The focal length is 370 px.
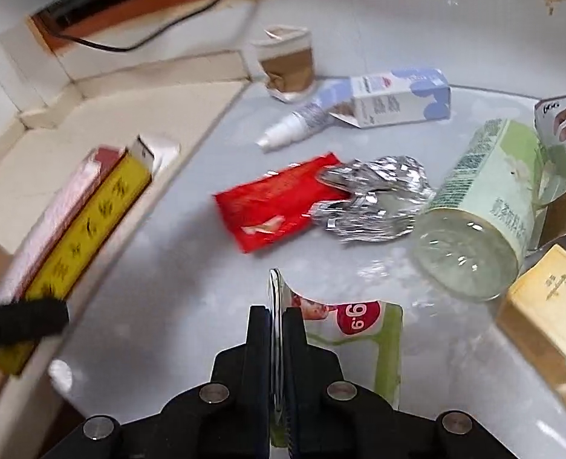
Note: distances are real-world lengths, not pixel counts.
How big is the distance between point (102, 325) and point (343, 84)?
0.955ft

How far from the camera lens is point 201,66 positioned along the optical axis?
45.7 centimetres

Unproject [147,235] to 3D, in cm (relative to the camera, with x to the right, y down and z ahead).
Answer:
(-12.0, 0.5, 31.3)

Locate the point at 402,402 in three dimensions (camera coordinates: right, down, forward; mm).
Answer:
(64, 91, 174)

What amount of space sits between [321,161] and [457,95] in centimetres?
15.5

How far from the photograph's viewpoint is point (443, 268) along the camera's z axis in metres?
0.195

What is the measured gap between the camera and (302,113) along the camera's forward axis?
32.3cm

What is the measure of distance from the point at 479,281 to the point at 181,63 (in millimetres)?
456

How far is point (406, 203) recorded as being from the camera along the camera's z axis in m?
0.222

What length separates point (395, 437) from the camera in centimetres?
6.2

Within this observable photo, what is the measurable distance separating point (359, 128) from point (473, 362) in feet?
0.724

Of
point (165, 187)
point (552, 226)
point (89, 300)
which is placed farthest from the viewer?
point (165, 187)

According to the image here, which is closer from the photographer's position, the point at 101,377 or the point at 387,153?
the point at 101,377

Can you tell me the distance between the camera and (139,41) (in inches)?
17.89

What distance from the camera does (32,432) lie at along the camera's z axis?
0.244 meters

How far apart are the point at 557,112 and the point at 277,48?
254 mm

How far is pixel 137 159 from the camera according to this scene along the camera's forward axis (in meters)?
0.144

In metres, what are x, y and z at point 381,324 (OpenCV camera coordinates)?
(0.034, 0.033, 0.124)

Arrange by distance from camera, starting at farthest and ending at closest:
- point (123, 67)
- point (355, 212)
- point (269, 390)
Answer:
point (123, 67), point (355, 212), point (269, 390)

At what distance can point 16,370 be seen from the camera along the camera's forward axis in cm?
10.5

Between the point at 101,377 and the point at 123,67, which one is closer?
the point at 101,377

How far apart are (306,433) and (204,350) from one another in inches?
6.74

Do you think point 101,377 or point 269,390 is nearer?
point 269,390
